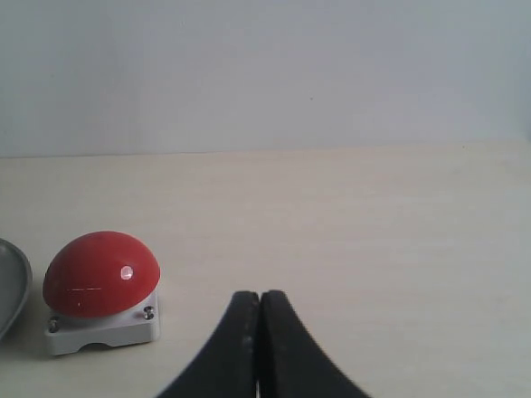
- how far sideways is the red button from the tool tip
A rough figure will do.
- left 11 centimetres
- How much does the wrist need to advance for the fingertips to be even with the red button? A rough figure will do.
- 20 centimetres
